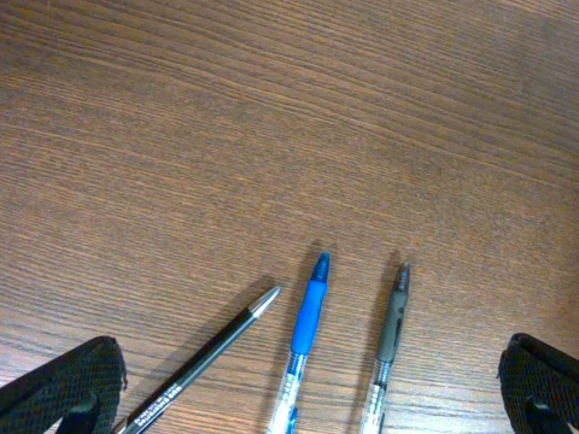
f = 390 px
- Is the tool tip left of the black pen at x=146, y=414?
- no
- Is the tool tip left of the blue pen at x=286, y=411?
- no
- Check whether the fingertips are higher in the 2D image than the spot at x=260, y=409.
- yes
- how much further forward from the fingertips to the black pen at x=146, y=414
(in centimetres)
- 6.8 centimetres
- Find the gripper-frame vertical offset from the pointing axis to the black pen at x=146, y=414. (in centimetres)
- down 11.2 centimetres
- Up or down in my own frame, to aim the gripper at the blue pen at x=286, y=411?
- down
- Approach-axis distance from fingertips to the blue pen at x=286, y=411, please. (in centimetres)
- 7.7 centimetres
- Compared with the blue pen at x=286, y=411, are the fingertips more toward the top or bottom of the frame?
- top
